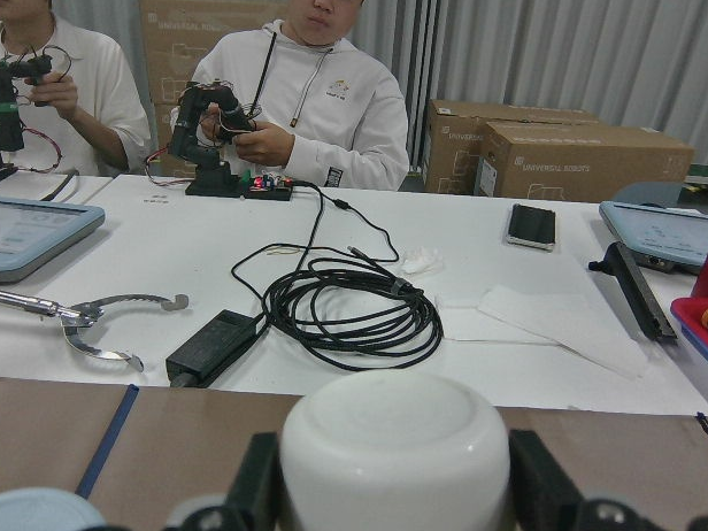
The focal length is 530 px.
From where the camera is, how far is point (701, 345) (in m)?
0.638

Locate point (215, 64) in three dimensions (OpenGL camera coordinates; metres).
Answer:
(-0.346, 0.502, -1.335)

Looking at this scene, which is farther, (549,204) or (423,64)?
(423,64)

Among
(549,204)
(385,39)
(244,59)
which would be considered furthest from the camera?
(385,39)

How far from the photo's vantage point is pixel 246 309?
690 mm

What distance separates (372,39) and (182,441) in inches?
117.68

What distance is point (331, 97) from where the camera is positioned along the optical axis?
126.0 centimetres

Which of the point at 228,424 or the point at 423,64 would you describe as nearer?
the point at 228,424

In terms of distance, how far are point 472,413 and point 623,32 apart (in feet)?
11.506

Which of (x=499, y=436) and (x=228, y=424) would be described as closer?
(x=499, y=436)

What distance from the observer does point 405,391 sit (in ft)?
0.481

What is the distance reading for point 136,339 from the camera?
62.4 centimetres

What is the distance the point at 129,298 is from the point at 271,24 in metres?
0.928

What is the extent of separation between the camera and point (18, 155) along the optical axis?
113.6 centimetres

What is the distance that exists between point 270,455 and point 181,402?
1.069 ft

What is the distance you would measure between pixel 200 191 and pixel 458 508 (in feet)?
3.177

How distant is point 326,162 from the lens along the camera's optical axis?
120.2 cm

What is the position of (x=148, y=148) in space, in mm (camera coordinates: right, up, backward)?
(-555, 316, -1446)

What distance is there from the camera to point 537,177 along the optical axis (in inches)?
98.31

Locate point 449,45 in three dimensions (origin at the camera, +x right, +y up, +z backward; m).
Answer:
(0.549, 1.259, -3.055)

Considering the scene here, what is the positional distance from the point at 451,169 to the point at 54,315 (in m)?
2.553

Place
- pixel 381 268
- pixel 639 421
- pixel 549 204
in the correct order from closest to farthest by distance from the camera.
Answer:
pixel 639 421
pixel 381 268
pixel 549 204

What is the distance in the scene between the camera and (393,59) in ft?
10.079
